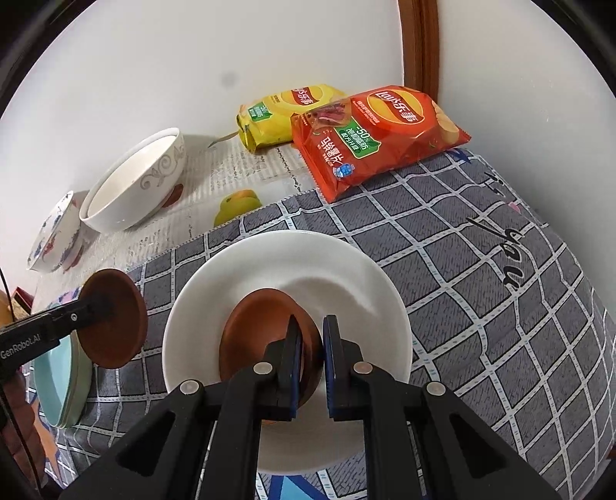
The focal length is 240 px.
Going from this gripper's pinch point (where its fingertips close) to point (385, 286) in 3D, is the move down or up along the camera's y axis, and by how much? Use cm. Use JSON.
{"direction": "up", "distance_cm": 2.5}

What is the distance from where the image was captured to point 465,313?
5.17 inches

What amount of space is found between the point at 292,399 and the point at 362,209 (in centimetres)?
17.9

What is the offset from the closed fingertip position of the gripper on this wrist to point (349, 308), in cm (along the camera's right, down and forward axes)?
(1.9, -1.1, 0.0)

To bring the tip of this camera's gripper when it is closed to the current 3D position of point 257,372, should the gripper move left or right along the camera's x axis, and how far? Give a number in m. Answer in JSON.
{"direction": "left", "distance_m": 0.021}

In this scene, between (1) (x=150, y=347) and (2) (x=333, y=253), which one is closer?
(2) (x=333, y=253)

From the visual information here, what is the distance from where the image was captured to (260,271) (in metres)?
0.140

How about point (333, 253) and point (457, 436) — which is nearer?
point (457, 436)

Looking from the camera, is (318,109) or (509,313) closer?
(509,313)

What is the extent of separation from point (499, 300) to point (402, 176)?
15.8 centimetres

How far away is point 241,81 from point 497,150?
1.499 feet

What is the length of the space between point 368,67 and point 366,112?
0.264m

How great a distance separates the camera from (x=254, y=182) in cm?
26.0

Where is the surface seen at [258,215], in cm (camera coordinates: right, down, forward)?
(-5.2, -4.4, 21.6)

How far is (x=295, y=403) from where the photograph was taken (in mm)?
67

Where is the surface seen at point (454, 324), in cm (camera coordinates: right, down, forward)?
(9.1, 4.0, 13.0)

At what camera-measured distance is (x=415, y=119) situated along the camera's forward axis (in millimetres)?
201

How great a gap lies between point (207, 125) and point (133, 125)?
0.471 feet

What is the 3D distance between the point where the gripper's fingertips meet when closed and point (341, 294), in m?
0.024

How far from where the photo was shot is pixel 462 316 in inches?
5.15

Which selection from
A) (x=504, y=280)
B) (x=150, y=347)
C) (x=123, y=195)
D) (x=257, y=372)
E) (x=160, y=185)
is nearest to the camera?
(x=257, y=372)

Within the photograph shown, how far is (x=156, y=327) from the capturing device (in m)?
0.173

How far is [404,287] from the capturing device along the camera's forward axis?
0.160 m

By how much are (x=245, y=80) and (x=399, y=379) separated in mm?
442

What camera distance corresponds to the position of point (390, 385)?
0.068 metres

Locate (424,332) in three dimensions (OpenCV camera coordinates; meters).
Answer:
(0.071, 0.045, 0.136)

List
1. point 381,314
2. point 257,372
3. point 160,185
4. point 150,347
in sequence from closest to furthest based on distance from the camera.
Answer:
point 257,372
point 381,314
point 150,347
point 160,185
